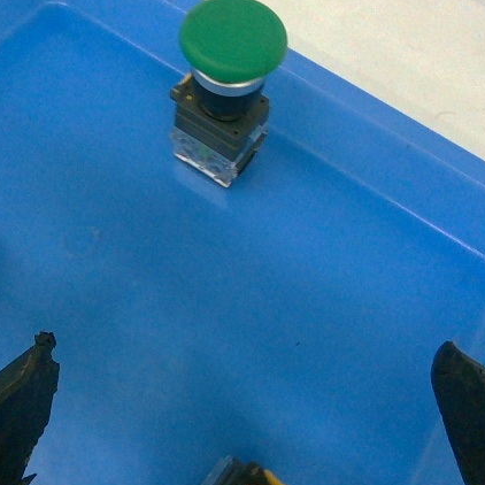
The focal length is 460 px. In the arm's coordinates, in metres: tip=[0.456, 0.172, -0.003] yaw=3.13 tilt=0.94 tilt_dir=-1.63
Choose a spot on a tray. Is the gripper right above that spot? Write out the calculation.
Tray: pixel (262, 320)
Where the gripper would land: (211, 407)
Error right in the image ≈ 0.022 m
Error up in the image ≈ 0.037 m
Image right, in the arm's axes = (cos(yaw), sin(yaw)) = (cos(3.13), sin(3.13)) = (-1.000, 0.012)
Image up, in the arm's axes = (-sin(yaw), cos(yaw)) = (-0.012, -1.000)
Move = error right × image right + error up × image up = 0.022 × (-1.000, 0.012) + 0.037 × (-0.012, -1.000) = (-0.022, -0.037) m
New position = tip + move = (0.456, 0.172) + (-0.022, -0.037) = (0.434, 0.135) m
Distance to move = √((-0.022)² + (-0.037)²) = 0.043 m
Lined up (within 0.02 m)? 0.043 ≥ 0.02, so no
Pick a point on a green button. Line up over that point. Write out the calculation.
Green button: pixel (232, 35)
Where the gripper would land: (211, 407)
Error right in the image ≈ 0.000 m
Error up in the image ≈ 0.118 m
Image right, in the arm's axes = (cos(yaw), sin(yaw)) = (cos(3.13), sin(3.13)) = (-1.000, 0.012)
Image up, in the arm's axes = (-sin(yaw), cos(yaw)) = (-0.012, -1.000)
Move = error right × image right + error up × image up = 0.000 × (-1.000, 0.012) + 0.118 × (-0.012, -1.000) = (-0.001, -0.118) m
New position = tip + move = (0.456, 0.172) + (-0.001, -0.118) = (0.455, 0.054) m
Distance to move = √((-0.001)² + (-0.118)²) = 0.118 m
Lined up before the move (within 0.02 m)? 0.118 ≥ 0.02, so no
